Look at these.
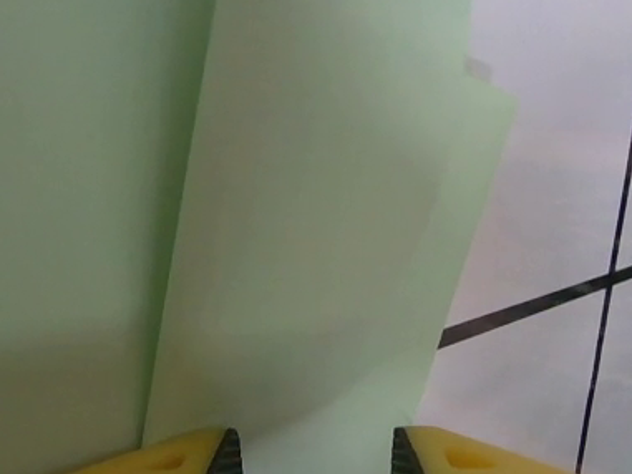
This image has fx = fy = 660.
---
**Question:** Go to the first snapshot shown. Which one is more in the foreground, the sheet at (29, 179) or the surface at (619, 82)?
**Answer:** the sheet at (29, 179)

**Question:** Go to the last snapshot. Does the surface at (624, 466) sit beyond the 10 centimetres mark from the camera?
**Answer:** yep

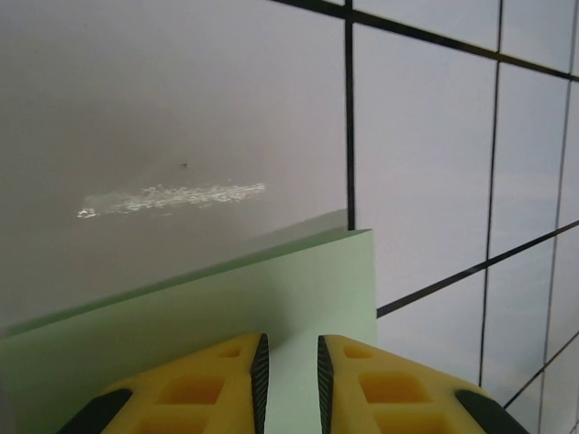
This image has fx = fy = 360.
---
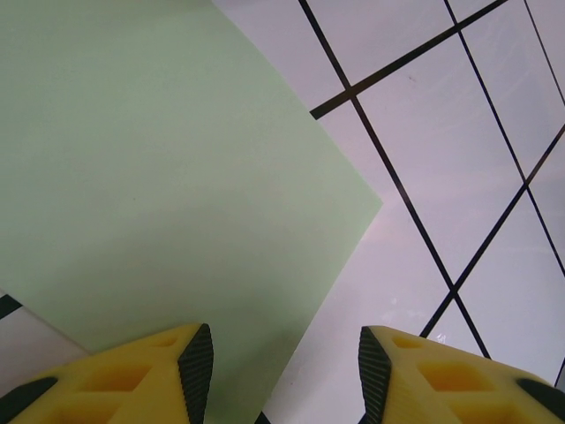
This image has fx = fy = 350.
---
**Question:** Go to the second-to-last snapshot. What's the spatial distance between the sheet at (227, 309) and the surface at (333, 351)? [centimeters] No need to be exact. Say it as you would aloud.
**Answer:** three centimetres

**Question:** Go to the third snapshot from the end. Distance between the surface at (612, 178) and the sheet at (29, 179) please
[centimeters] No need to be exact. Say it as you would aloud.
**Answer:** fourteen centimetres

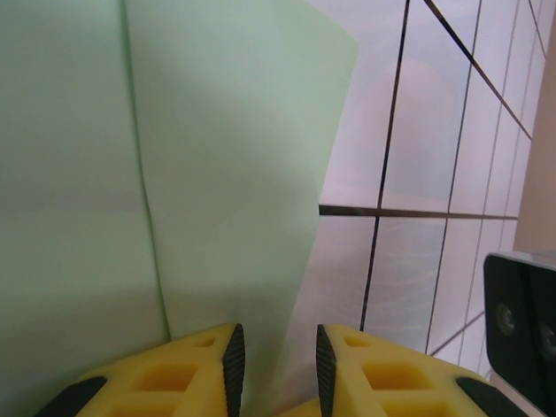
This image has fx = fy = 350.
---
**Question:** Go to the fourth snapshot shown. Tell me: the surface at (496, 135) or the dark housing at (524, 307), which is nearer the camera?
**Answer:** the dark housing at (524, 307)

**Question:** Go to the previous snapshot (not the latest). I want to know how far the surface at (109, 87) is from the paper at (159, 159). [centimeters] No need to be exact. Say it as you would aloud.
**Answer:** two centimetres

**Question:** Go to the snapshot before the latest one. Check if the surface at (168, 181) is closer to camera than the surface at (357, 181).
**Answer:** yep

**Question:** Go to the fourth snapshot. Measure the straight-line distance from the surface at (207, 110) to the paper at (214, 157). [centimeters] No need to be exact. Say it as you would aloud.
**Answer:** one centimetre

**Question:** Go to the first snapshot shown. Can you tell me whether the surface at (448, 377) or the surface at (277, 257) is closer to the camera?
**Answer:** the surface at (277, 257)

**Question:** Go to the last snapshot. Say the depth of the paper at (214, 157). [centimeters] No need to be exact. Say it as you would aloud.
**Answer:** nine centimetres

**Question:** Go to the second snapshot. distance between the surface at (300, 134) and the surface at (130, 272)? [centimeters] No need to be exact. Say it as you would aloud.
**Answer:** six centimetres

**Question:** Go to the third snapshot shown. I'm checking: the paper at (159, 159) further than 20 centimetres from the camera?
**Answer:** nope

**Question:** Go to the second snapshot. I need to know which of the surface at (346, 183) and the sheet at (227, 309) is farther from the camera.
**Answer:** the surface at (346, 183)

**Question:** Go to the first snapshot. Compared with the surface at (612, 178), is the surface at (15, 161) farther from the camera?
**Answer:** nope

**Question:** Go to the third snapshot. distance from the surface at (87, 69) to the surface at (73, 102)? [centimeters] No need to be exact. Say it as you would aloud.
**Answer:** one centimetre

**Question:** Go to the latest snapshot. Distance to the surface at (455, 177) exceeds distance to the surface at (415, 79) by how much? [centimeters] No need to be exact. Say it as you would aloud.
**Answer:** seven centimetres

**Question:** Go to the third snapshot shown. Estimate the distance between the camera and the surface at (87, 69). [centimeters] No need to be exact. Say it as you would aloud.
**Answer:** nine centimetres

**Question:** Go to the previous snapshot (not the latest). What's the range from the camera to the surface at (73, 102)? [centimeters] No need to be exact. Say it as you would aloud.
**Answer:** nine centimetres

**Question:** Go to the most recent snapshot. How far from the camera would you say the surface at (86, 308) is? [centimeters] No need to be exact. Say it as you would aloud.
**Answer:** seven centimetres

